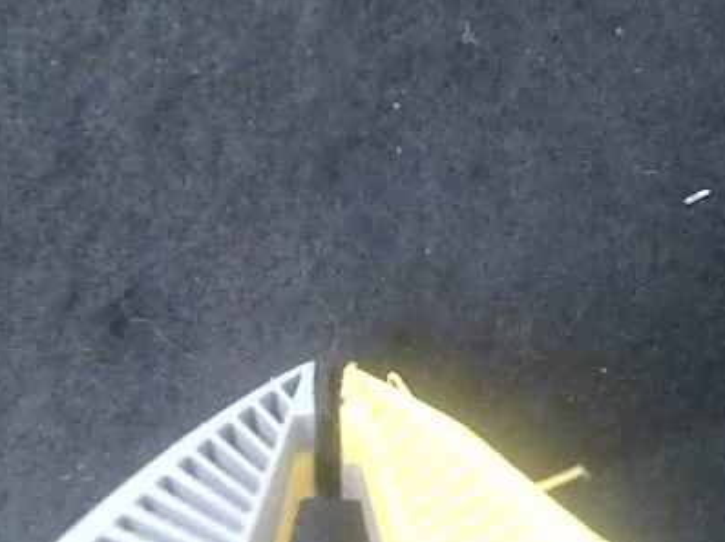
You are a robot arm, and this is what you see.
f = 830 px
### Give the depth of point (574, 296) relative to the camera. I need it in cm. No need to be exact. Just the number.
14

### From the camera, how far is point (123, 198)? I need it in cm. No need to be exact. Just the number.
16

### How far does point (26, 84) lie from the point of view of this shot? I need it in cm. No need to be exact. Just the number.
16

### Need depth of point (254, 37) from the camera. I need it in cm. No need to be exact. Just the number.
16

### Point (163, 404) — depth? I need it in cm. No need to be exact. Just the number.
15

